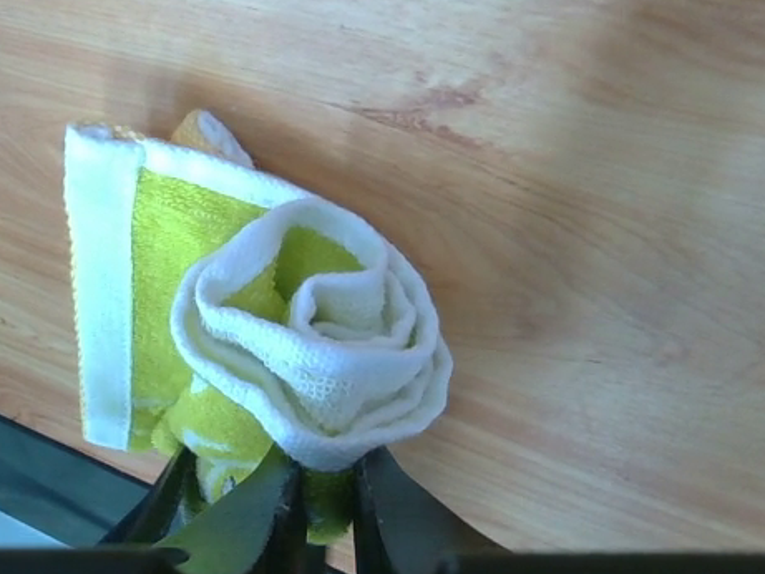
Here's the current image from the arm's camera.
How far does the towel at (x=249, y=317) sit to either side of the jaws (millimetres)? Left: 15 millimeters.
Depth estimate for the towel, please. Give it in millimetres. 118 millimeters.
